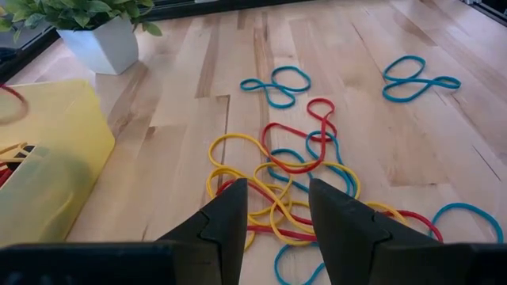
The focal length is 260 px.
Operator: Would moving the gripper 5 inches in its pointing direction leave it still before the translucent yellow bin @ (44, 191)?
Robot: nope
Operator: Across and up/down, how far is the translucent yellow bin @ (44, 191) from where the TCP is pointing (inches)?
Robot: 6.2 inches left / 1.4 inches down
